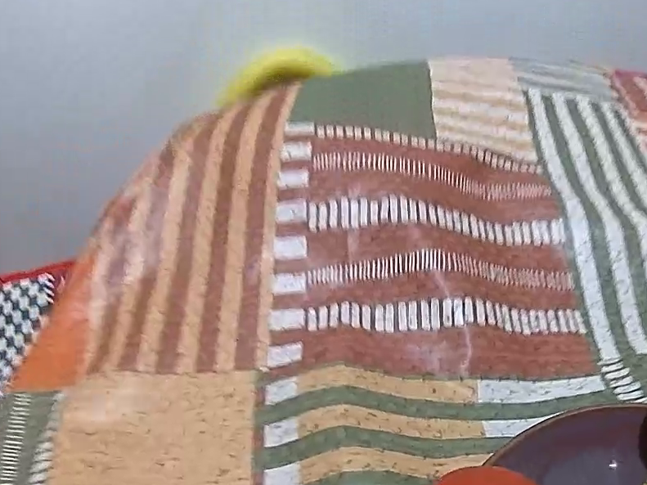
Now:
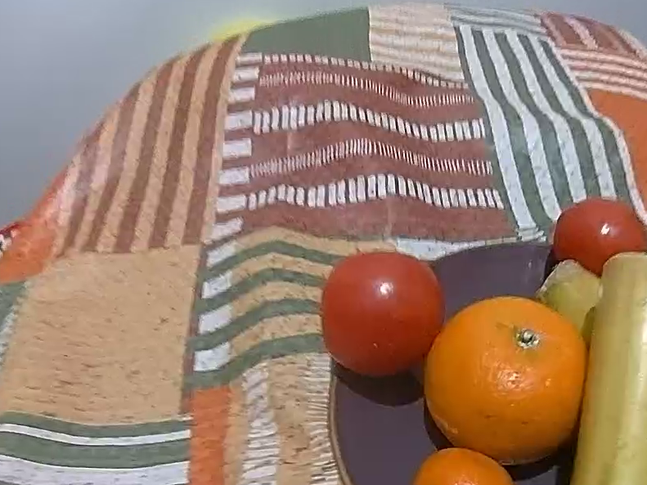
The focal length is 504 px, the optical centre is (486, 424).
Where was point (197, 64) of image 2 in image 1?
[240, 131]
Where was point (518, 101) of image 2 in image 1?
[596, 194]
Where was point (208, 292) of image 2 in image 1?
[270, 440]
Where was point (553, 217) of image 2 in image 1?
[636, 347]
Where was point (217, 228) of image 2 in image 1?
[274, 352]
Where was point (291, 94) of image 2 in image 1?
[350, 182]
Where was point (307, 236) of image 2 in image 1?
[378, 376]
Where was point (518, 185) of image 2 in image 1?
[600, 304]
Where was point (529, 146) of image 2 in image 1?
[612, 255]
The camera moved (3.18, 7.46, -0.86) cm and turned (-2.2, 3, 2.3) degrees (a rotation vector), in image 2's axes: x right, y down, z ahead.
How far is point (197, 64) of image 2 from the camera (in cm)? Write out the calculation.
Same point in image 1: (240, 131)
Lens distortion: too large to triangulate
Depth ≈ 27.0 cm
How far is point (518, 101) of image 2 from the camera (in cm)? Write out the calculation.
Same point in image 1: (596, 194)
Lens distortion: too large to triangulate
Depth ≈ 35.4 cm
